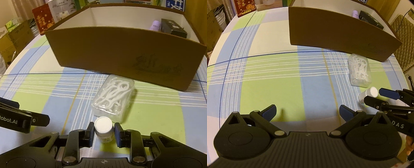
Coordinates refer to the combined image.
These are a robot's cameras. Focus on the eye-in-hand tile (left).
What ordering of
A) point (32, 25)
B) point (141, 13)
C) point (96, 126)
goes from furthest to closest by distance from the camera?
point (32, 25), point (141, 13), point (96, 126)

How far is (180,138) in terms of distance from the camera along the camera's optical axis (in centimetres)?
15.3

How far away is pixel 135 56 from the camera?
0.679 feet

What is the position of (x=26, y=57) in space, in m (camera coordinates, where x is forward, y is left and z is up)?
(0.426, 0.333, 0.122)

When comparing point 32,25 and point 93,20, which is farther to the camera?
point 32,25

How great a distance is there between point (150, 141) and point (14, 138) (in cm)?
27.8

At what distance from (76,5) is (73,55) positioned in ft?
1.077

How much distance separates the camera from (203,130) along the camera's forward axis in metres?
0.150

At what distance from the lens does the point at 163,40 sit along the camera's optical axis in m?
0.159

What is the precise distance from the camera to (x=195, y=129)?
155mm

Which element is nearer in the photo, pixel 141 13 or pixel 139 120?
pixel 139 120

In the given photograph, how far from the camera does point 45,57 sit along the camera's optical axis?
0.386 meters

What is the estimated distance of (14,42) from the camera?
0.869m

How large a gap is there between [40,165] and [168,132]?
0.634 ft

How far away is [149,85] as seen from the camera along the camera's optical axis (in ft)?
0.780

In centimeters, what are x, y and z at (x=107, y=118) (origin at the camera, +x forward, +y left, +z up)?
(13.3, -0.4, -4.0)

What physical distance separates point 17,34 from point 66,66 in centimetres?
106.9

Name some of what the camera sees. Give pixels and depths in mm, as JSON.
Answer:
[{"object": "black carton", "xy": [173, 27], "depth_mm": 227}, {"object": "purple bottle", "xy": [155, 24], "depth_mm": 320}, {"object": "brown cardboard box", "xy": [120, 54], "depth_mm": 218}, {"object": "small white-capped bottle", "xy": [104, 129], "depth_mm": 124}]
